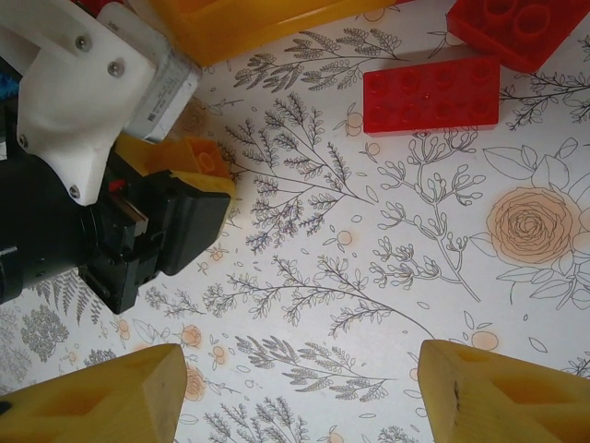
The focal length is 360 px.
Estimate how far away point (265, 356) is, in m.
0.25
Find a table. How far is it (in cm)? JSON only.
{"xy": [386, 277], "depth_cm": 21.1}
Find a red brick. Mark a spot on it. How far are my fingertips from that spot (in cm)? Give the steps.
Where the fingertips would meet: pixel (302, 358), depth: about 9.3 cm
Red brick: pixel (430, 89), depth: about 17.3 cm
Forward = object depth - fingertip depth = 17.3 - 9.3 = 8.0 cm
Right of the fingertips: about 6.3 cm
Down from the fingertips: about -9.9 cm
Distance = sqrt(forward^2 + right^2 + down^2) = sqrt(8.0^2 + 6.3^2 + (-9.9)^2) = 14.2 cm
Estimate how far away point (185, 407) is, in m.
0.28
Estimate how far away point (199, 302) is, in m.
0.27
